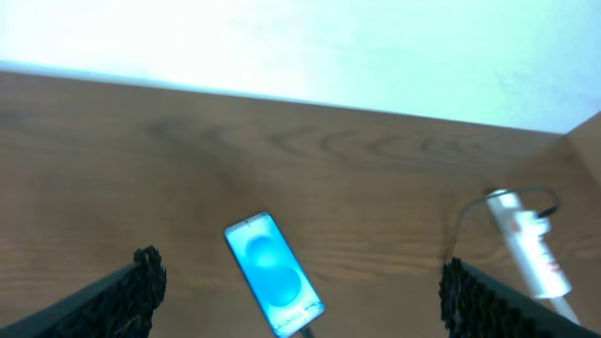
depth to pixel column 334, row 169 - 22 in
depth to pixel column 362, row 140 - 24 in
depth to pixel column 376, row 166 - 23 in
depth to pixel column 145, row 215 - 16 in
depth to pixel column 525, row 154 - 30 in
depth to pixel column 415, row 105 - 27 in
